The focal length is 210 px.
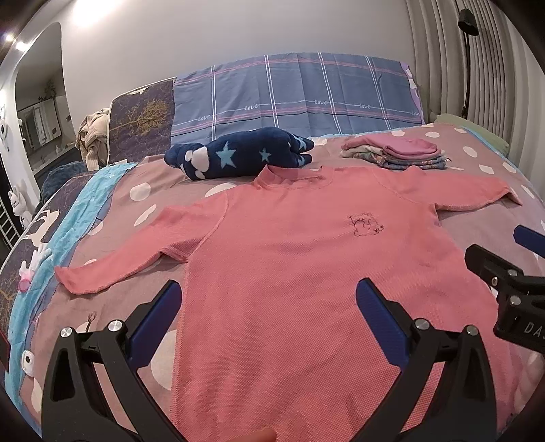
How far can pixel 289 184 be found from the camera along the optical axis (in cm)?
38.5

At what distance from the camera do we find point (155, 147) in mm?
944

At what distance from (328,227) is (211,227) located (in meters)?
0.173

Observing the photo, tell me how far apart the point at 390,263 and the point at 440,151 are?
1.290ft

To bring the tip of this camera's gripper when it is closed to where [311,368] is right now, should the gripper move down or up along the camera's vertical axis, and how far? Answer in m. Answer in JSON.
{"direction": "down", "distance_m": 0.090}

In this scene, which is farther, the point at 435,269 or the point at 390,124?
the point at 390,124

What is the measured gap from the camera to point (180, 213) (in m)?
0.346

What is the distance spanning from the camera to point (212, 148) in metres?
0.439

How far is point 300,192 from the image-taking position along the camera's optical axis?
0.362 metres

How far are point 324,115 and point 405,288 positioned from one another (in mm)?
944

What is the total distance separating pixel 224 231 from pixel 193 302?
121 mm

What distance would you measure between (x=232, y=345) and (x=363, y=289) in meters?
0.134

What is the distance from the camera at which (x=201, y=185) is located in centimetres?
45.9

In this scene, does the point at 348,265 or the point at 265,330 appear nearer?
the point at 265,330

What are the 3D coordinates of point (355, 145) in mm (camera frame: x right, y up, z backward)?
(239, 214, -529)

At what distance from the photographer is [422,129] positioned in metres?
0.690

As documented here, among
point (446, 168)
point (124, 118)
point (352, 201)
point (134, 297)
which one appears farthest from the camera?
point (124, 118)

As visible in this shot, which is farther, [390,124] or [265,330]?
[390,124]

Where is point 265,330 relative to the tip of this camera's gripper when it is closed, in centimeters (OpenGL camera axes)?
(-0.4, -6.9, -4.8)

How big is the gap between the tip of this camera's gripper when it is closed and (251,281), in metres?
0.104

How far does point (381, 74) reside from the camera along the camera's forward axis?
886 mm

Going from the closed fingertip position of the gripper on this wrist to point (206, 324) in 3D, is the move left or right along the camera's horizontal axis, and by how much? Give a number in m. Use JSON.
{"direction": "left", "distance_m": 0.065}

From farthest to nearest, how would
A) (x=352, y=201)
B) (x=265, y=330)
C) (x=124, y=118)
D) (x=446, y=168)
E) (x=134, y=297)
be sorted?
(x=124, y=118) → (x=446, y=168) → (x=352, y=201) → (x=134, y=297) → (x=265, y=330)

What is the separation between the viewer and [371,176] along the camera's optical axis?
0.378 metres

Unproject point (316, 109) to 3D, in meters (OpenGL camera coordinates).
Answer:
(0.227, 0.546, -0.912)

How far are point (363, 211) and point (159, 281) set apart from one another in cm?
31.7

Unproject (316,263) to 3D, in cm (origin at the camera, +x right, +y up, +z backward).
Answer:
(5.5, -5.0, -23.8)
